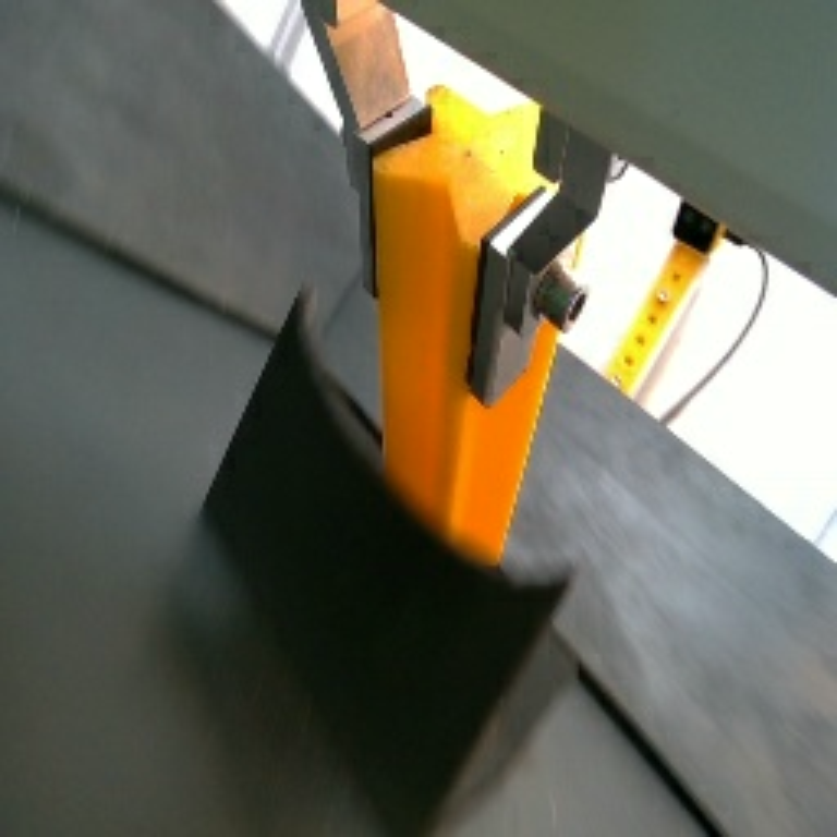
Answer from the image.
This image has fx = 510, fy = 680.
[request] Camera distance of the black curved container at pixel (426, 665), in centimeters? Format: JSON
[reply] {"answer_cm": 14.0}
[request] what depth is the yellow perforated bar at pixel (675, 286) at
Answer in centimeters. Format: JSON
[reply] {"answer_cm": 51.8}
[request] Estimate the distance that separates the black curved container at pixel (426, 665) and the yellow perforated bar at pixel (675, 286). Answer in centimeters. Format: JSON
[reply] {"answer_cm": 48.8}
